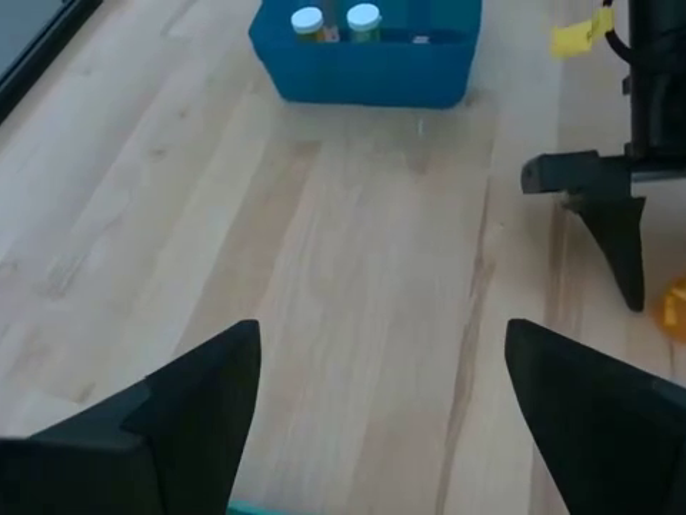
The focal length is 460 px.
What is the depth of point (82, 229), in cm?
38.4
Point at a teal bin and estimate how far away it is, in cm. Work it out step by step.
Position in the image: (395, 72)
Edges: (257, 54), (473, 54)
Apparent size = 473 - 257 = 216 px
Actual size ≈ 17.3 cm
Depth = focal length × actual size / apparent size = 460 × 17.3 / 216 = 36.8 cm
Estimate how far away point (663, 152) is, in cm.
25.2
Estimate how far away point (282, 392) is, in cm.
29.2
